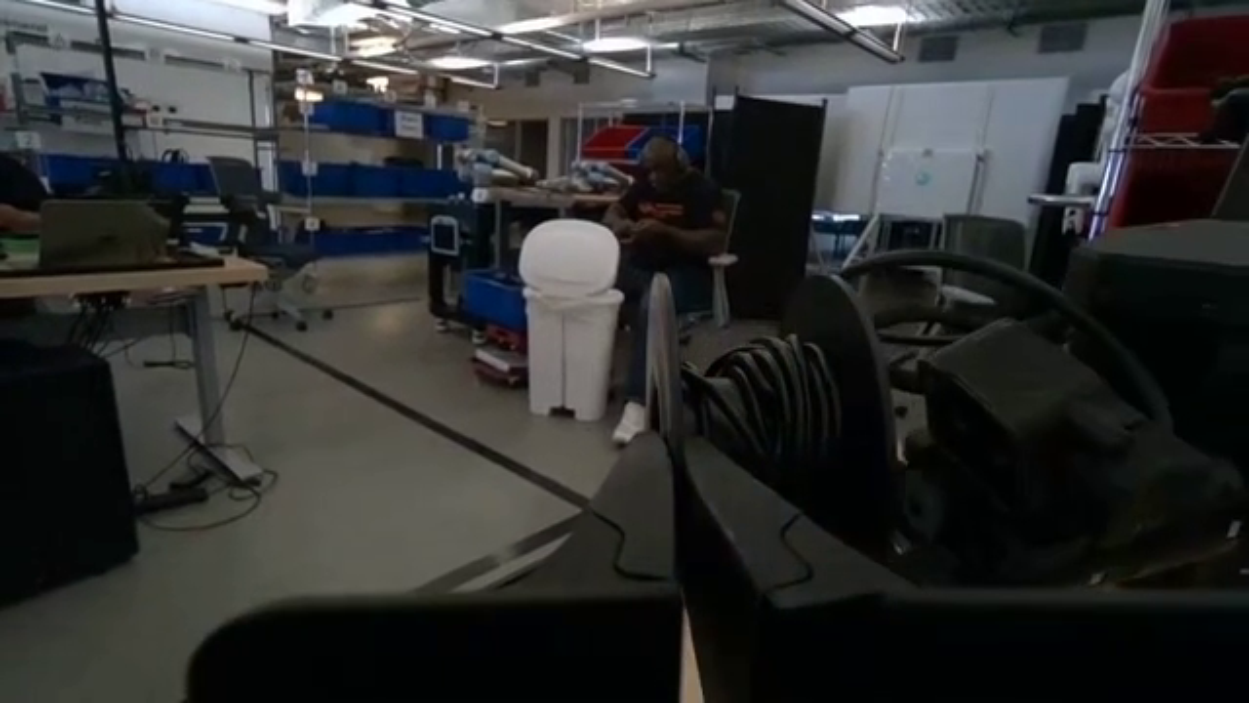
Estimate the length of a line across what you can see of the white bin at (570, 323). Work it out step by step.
True size ≈ 38.5 cm
Edge pixels: (530, 353), (612, 355)
Size in pixels = √((612 - 530)² + (355 - 353)²) = 82 px
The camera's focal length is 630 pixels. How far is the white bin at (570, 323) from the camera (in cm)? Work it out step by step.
Depth = focal length · true size / size in pixels = 630 · 38.5 / 82 = 295.8 cm
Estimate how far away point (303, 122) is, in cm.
501.9
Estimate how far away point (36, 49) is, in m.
4.213
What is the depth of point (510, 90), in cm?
562.8
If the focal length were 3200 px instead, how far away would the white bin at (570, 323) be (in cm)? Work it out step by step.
Depth = focal length · true size / size in pixels = 3200 · 38.5 / 82 = 1502.4 cm
